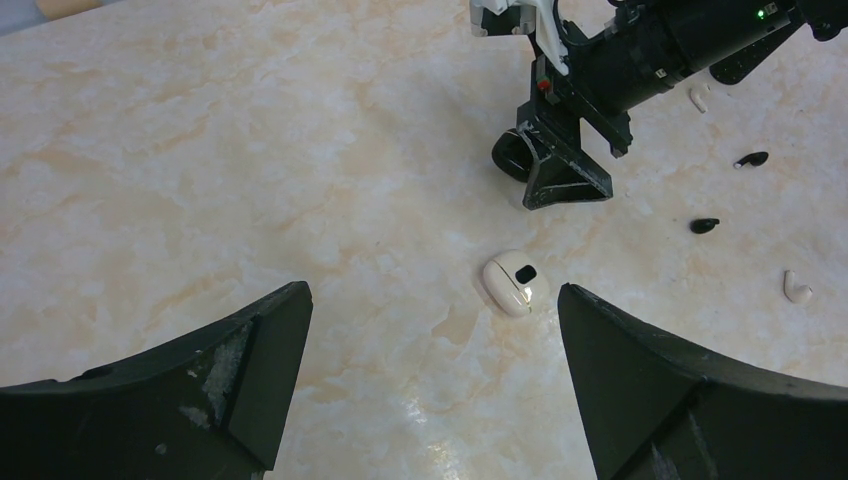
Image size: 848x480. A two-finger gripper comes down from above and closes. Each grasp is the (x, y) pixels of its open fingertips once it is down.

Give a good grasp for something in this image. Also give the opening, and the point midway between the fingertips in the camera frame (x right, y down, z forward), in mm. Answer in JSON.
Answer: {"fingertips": [[484, 309], [542, 265]], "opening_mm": 65, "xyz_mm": [70, 40, 367]}

